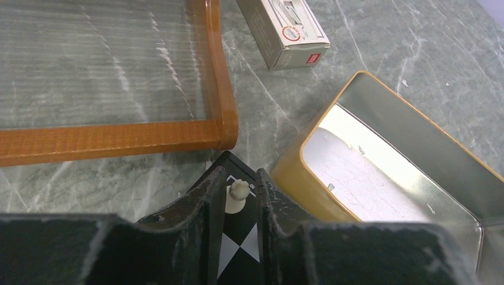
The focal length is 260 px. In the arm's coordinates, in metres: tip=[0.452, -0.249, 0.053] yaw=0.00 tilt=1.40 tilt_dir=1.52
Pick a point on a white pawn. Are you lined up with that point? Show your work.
White pawn: at (238, 190)
Spot straight below the gripper: (227, 194)
Error right in the image ~ -0.002 m
Error up in the image ~ -0.010 m
Image right, in the arm's axes = (cos(yaw), sin(yaw)) = (cos(0.00), sin(0.00)) = (1.000, 0.000)
Image up, in the arm's axes = (-sin(yaw), cos(yaw)) = (0.000, 1.000)
Move = error right * image right + error up * image up = -0.002 * (1.000, 0.000) + (-0.010) * (0.000, 1.000) = (-0.002, -0.010) m
New position = tip + move = (0.452, -0.249) + (-0.002, -0.010) = (0.450, -0.259) m
Length of the move = sqrt((-0.002)**2 + (-0.010)**2) = 0.010 m
Lined up (within 0.02 m)? 0.010 < 0.02, so yes
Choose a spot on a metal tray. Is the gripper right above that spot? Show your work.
Metal tray: at (373, 167)
Spot straight below the gripper: (227, 194)
Error right in the image ~ 0.131 m
Error up in the image ~ 0.038 m
Image right, in the arm's axes = (cos(yaw), sin(yaw)) = (cos(0.00), sin(0.00)) = (1.000, 0.000)
Image up, in the arm's axes = (-sin(yaw), cos(yaw)) = (0.000, 1.000)
Move = error right * image right + error up * image up = 0.131 * (1.000, 0.000) + 0.038 * (0.000, 1.000) = (0.131, 0.038) m
New position = tip + move = (0.452, -0.249) + (0.131, 0.038) = (0.583, -0.211) m
Length of the move = sqrt(0.131**2 + 0.038**2) = 0.136 m
Lined up (within 0.02 m)? 0.136 >= 0.02, so no
